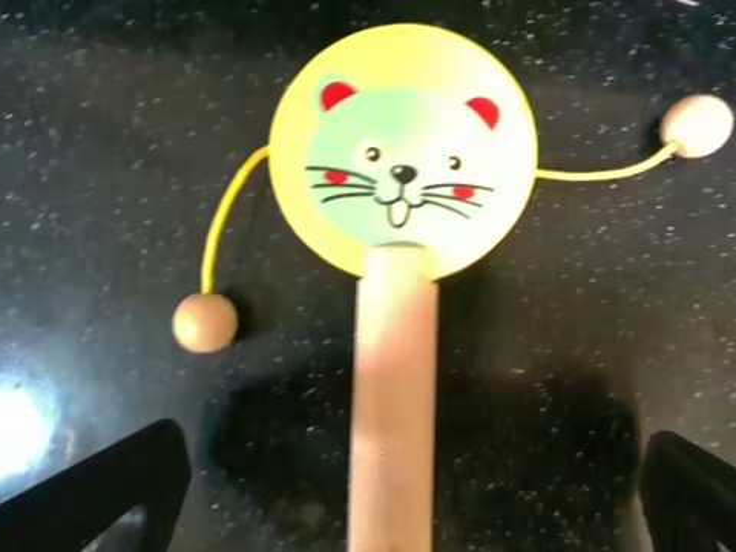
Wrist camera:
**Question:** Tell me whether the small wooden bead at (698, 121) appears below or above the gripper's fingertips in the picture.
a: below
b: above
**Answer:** b

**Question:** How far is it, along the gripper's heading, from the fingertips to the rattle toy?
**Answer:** 18 mm

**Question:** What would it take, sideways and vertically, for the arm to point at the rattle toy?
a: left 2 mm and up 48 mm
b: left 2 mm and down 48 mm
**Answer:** a

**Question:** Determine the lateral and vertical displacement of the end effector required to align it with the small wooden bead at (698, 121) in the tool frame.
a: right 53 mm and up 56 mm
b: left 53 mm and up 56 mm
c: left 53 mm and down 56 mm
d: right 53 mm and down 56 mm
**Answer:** a

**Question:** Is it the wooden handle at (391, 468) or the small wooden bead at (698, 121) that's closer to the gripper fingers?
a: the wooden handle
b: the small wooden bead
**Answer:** a

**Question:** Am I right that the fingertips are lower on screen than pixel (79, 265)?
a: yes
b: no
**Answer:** a

